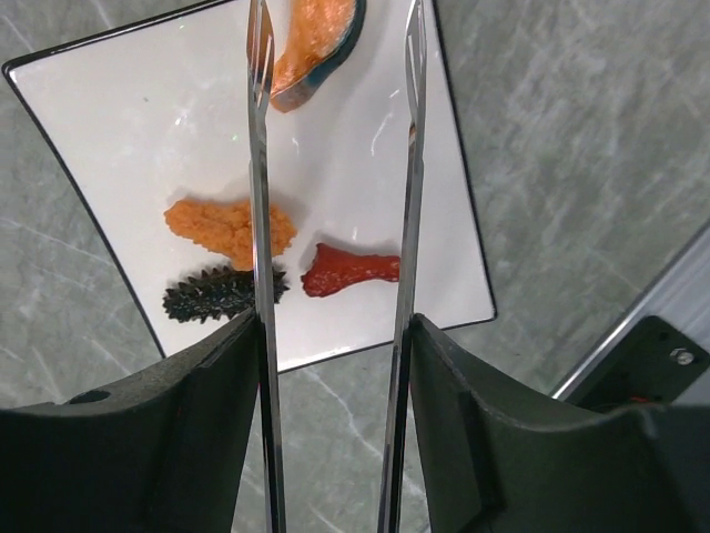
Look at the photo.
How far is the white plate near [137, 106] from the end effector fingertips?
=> about 17.0 centimeters
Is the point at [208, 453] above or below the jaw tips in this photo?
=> below
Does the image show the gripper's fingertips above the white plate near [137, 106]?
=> no
